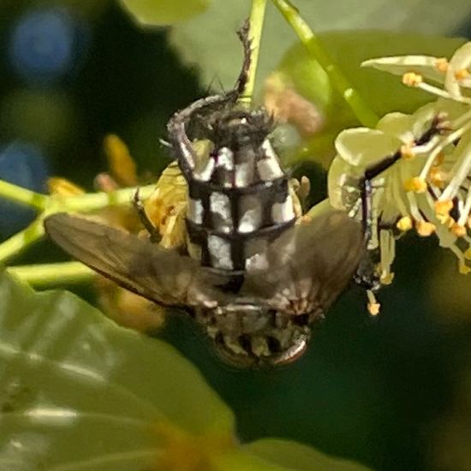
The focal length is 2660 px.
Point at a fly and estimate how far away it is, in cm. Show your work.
Pixel: (232, 240)
Endpoints: (168, 124), (312, 322)
Span in the image = √((312 - 168)² + (322 - 124)²) = 245 px
Real span ≈ 1.1 cm
Depth = focal length · real span / span in the image = 2660 · 1.1 / 245 = 11.9 cm
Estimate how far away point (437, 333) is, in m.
0.156
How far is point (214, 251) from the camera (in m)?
0.125
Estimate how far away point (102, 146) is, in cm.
16.2
